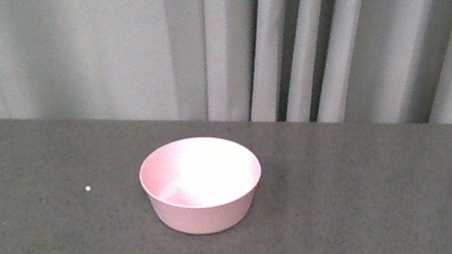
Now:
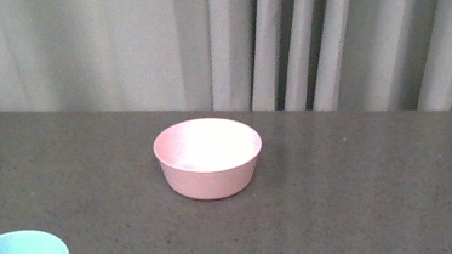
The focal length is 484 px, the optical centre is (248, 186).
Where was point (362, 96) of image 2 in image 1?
[371, 107]
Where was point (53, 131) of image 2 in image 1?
[33, 144]
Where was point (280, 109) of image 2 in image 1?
[282, 120]
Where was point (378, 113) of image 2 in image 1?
[389, 126]
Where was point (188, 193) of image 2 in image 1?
[178, 227]
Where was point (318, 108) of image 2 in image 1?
[323, 119]
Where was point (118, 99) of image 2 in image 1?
[104, 106]
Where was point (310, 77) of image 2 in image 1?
[315, 85]
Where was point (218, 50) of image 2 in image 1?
[214, 56]
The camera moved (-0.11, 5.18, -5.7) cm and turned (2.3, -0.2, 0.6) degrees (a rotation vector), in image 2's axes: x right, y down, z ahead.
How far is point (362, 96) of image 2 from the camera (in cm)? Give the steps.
Match in image 1: (371, 107)
Lens distortion: small
Without the rotation = (371, 107) rotated by (-2.3, 0.2, -0.6) degrees = (371, 125)
Shift in y = 125 - 96 = 29 px
Pixels from centre = 125 - 186 = -61 px
Depth = (focal length * move down - pixels from centre * move ahead) / shift = (484 * 5.18 - (-61) * (-5.7)) / 29 = (2507.12 - 347.7) / 29 = 2159.42 / 29 = 74.5 cm
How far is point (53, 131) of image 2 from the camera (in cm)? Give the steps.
Match in image 1: (33, 144)
Lens distortion: small
Without the rotation = (33, 144) rotated by (-2.3, 0.2, -0.6) degrees = (35, 166)
Shift in y = 166 - 131 = 35 px
Pixels from centre = 166 - 186 = -20 px
Depth = (focal length * move down - pixels from centre * move ahead) / shift = (484 * 5.18 - (-20) * (-5.7)) / 35 = (2507.12 - 114) / 35 = 2393.12 / 35 = 68.4 cm
